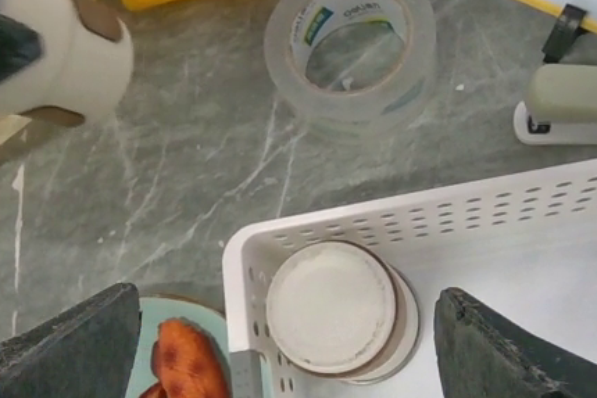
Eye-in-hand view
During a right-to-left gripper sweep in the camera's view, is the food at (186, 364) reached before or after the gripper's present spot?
After.

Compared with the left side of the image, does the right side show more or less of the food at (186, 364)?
Less.

